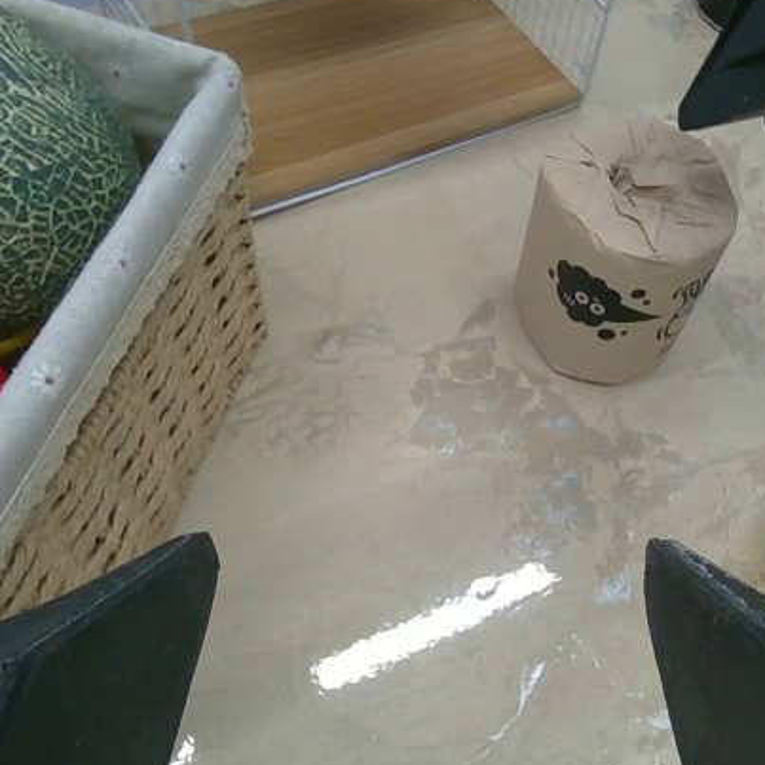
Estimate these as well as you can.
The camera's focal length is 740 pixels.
After spinning the image a full circle, would the tan printed roll lie right or left of centre?
=> right
Splitting the image down the middle and listing items per half, on which half's list, right or left, does the tan printed roll not appear?
=> left
